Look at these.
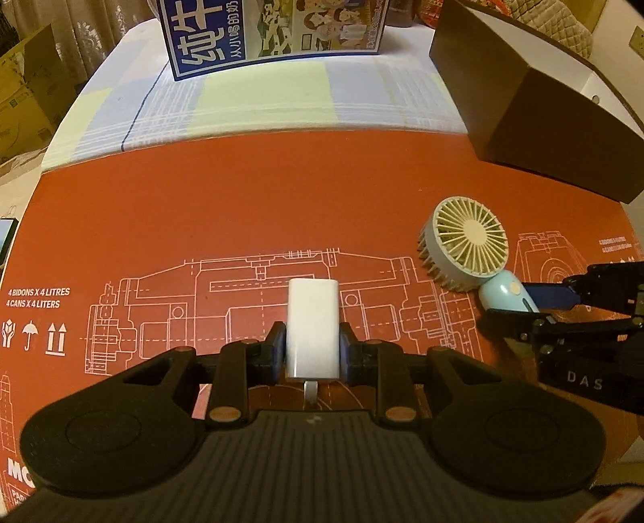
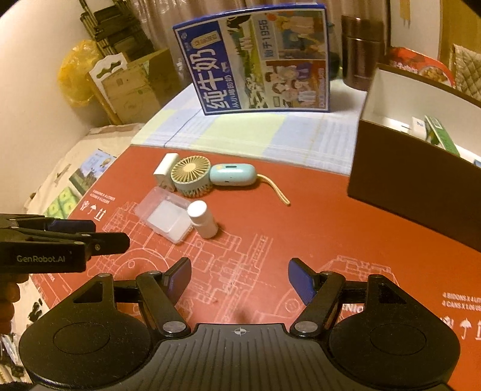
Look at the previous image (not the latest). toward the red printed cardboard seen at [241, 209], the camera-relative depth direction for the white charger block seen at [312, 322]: farther
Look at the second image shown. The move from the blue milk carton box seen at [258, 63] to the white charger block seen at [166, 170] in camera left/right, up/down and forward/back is 14.8cm left, 20.7cm down and 2.0cm back.
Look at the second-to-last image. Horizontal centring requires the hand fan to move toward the left.
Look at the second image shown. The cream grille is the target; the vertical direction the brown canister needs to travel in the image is down.
